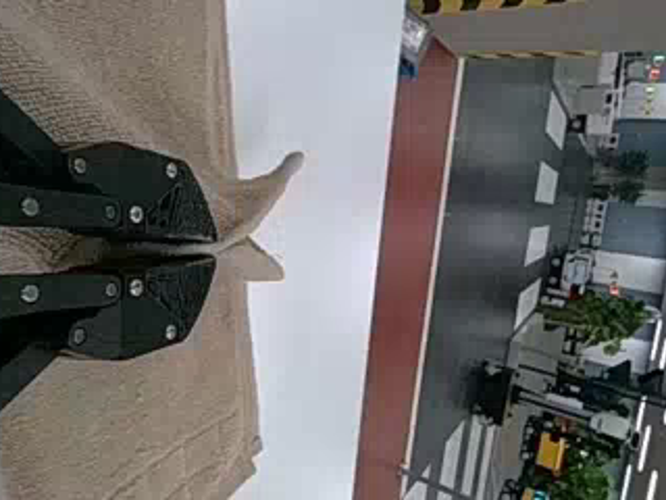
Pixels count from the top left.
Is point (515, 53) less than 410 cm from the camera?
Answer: yes
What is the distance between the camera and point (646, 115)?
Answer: That's 11.539 m.
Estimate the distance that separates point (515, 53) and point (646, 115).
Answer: Roughly 11.979 m in a straight line.
